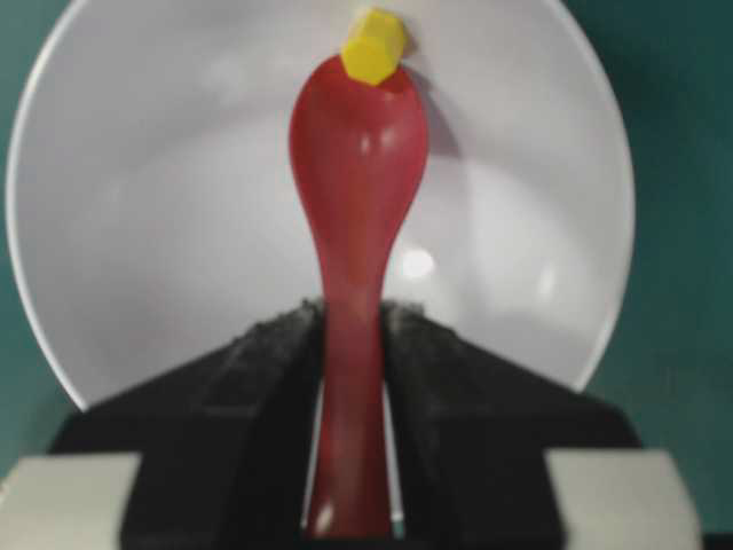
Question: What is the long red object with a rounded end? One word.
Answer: Spoon

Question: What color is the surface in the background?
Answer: The background surface is dark green or teal.

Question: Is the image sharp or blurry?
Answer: Somewhat blurry

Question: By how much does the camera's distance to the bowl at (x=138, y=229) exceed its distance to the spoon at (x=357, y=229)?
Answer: 1.6 in.

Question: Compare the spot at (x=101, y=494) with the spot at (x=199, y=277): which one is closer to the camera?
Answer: The spot at (x=101, y=494).

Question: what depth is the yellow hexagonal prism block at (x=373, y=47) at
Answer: 7.1 in.

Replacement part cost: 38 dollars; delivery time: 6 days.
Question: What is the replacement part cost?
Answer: The replacement part costs 38 dollars.

